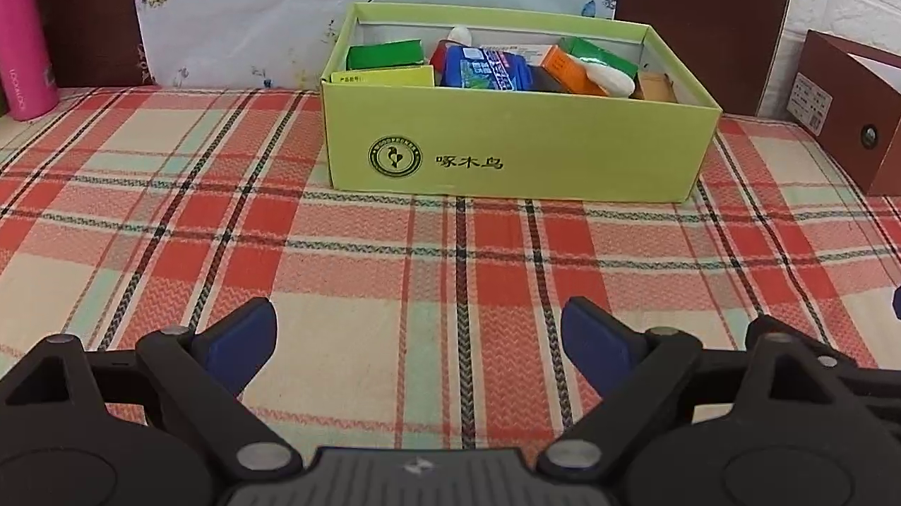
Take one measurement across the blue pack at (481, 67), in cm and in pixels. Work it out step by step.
True size ≈ 6.2 cm
Edge pixels: (442, 64), (532, 73)
Size in the image = √((532 - 442)² + (73 - 64)²) = 90 px
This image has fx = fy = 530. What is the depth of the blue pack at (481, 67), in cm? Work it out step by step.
Depth = focal length · true size / size in the image = 530 · 6.2 / 90 = 36.5 cm
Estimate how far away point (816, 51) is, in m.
0.451
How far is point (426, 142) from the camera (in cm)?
34.7
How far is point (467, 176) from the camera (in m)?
0.364
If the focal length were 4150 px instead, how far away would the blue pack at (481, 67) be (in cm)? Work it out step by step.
Depth = focal length · true size / size in the image = 4150 · 6.2 / 90 = 285.9 cm
